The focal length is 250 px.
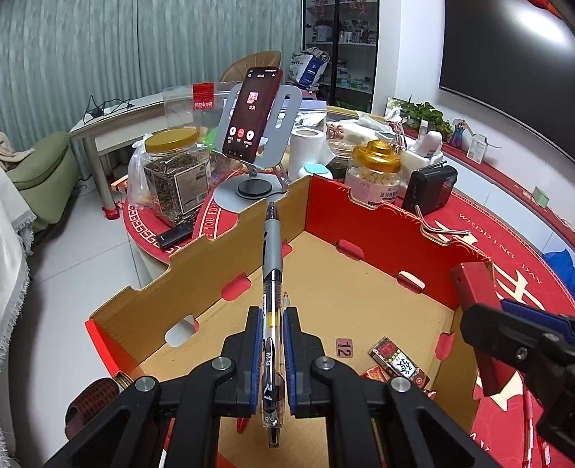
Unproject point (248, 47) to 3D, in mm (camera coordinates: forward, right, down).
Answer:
(1823, -324, -1745)

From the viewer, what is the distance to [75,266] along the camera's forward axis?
32.62 inches

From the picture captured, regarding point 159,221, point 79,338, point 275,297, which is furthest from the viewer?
point 79,338

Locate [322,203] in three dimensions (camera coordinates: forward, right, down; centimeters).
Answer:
(31.8, 4.6, -3.9)

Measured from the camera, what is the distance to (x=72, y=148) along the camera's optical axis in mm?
1346

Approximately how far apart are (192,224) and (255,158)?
192mm

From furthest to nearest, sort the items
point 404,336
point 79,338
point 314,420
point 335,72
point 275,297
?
point 335,72 > point 79,338 > point 404,336 > point 314,420 > point 275,297

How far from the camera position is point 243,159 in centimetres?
36.6

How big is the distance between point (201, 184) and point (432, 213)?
469 mm

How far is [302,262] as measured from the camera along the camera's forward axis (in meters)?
0.31

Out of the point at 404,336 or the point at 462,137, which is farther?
the point at 462,137

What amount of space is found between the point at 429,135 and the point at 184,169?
17.95 inches

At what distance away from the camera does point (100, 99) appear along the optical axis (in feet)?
4.33

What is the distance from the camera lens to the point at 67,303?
2.208ft

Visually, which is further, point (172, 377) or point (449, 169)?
point (449, 169)

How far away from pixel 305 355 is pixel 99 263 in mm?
1141

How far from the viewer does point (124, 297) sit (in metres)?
0.15

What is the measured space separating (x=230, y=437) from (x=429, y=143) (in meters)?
0.51

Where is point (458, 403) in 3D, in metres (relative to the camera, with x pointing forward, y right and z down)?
(0.117, 0.128, 0.118)

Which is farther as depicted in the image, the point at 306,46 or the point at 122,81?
the point at 306,46

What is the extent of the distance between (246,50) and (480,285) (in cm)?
249.1

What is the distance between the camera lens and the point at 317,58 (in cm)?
186.3

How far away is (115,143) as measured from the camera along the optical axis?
93.3 centimetres
